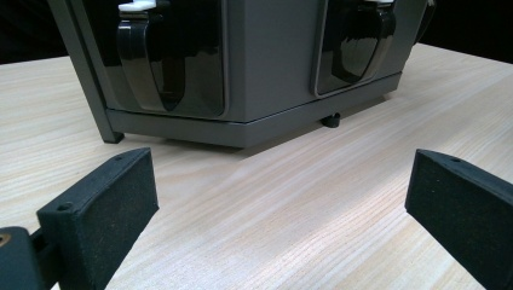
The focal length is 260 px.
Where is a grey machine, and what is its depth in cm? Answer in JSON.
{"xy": [266, 67], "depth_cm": 21.3}
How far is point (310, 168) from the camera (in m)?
0.246
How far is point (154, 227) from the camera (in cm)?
18.1
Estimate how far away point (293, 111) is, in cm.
25.9
